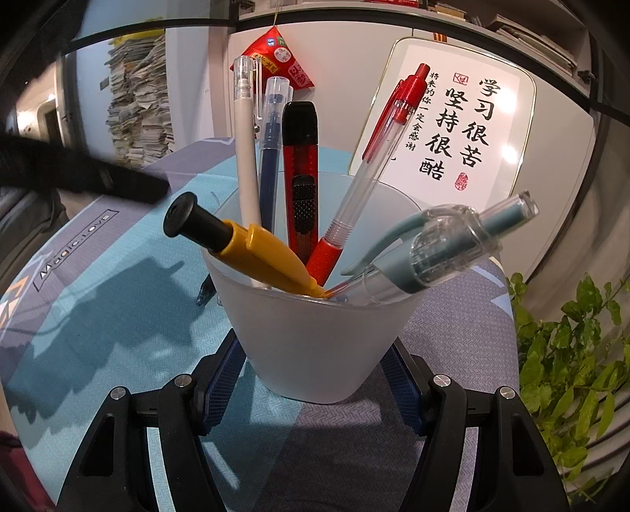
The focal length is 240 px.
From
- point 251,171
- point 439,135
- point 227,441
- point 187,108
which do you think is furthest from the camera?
point 187,108

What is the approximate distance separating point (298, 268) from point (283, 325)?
0.017 meters

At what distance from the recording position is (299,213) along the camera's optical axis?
3.57 inches

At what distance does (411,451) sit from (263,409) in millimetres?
84

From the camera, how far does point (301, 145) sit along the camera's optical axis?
79 millimetres

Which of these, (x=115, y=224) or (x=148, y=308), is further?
(x=115, y=224)

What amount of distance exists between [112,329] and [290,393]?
0.145 meters

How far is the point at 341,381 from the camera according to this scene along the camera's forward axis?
9.3 centimetres

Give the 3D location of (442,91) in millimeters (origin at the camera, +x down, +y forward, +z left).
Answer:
(-206, 196, -150)

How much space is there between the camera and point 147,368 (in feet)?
0.393

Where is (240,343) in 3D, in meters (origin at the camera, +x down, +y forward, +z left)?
(0.031, 0.096, 0.030)

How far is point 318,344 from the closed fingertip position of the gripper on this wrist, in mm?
62

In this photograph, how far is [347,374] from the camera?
0.088m

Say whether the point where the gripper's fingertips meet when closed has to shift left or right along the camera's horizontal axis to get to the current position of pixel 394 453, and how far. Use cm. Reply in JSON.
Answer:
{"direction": "right", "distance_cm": 4.2}

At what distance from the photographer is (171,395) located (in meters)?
0.063

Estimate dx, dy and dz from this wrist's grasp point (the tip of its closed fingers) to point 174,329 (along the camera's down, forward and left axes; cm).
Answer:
(0.5, 1.4, 9.6)

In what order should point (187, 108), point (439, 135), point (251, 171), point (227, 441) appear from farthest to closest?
point (187, 108) → point (439, 135) → point (227, 441) → point (251, 171)

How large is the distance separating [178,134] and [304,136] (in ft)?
2.920

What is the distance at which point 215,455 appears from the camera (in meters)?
0.090

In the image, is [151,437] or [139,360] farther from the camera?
[139,360]

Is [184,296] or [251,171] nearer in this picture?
[251,171]

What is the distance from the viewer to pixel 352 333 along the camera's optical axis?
0.211ft

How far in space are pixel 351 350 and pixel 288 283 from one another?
28 millimetres

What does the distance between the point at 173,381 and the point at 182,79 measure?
88.1 centimetres

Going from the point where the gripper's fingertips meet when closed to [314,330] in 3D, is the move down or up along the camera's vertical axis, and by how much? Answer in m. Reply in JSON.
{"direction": "up", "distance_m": 0.020}

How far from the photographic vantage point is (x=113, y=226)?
0.225 m

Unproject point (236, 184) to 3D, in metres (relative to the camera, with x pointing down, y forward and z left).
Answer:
(-0.108, 0.287, 0.097)
